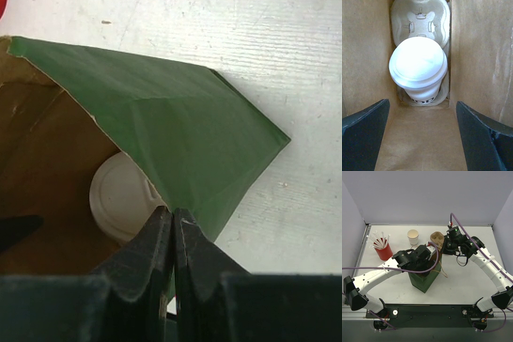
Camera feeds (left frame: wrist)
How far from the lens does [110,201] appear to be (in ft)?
1.060

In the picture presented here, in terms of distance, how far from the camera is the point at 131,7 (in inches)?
16.27

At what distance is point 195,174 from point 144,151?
33mm

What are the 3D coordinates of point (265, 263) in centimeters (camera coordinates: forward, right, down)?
(40.7, 10.4, 10.2)

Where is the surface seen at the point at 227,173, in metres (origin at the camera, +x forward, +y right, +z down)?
(0.203, 0.031, 0.001)

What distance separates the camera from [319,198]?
37.1 cm

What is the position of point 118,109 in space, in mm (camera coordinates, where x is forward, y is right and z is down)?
(152, -22, -25)

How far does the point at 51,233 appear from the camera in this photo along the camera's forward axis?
1.091 feet

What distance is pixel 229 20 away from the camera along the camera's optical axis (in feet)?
1.223

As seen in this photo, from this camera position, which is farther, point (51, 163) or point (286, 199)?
point (286, 199)

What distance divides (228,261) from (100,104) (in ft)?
0.282

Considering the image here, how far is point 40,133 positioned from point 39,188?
6.1cm

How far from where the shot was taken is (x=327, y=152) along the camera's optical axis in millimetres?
359

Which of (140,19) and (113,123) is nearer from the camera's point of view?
(113,123)

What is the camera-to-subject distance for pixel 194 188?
16.5 cm

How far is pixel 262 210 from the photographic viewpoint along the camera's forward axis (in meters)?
0.397

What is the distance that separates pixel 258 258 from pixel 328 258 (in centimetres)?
7.3

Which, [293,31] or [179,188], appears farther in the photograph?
[293,31]

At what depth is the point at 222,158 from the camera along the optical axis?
0.676 ft

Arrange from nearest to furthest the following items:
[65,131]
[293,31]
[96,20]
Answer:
1. [65,131]
2. [293,31]
3. [96,20]

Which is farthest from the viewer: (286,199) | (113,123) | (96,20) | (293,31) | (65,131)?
(96,20)

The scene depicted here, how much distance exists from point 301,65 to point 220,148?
194mm

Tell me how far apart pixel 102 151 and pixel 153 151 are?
0.178 metres
